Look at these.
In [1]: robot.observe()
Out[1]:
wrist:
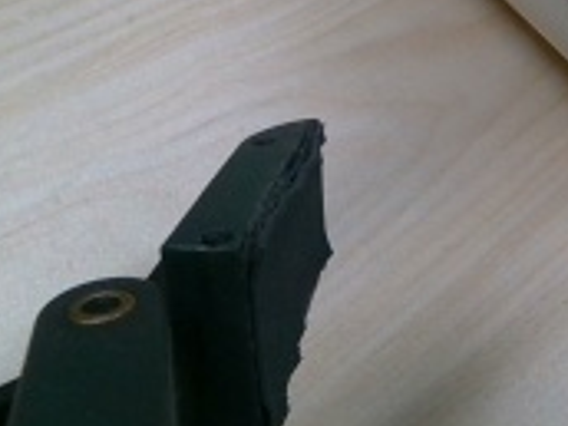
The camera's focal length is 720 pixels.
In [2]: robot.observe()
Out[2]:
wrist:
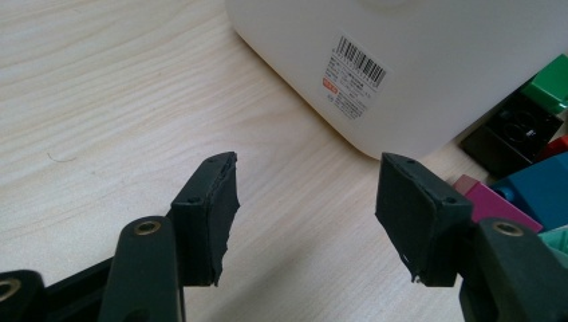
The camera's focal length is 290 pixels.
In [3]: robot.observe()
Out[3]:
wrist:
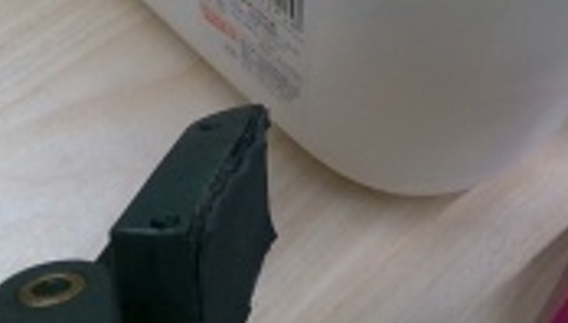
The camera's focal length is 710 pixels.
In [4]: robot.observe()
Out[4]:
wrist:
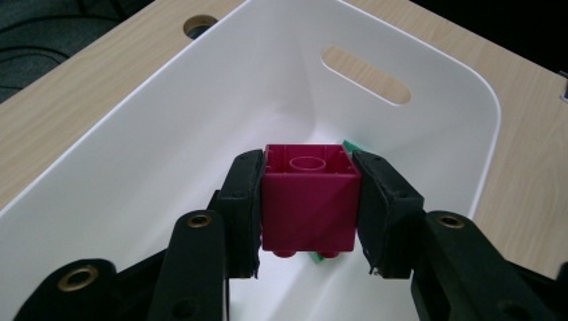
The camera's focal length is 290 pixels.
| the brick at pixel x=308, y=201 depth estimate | 3.4 inches |
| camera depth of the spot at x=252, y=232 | 2.9 inches |
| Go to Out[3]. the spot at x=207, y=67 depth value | 6.8 inches |
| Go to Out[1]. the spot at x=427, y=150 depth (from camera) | 6.2 inches |
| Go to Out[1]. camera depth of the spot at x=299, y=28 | 6.7 inches |
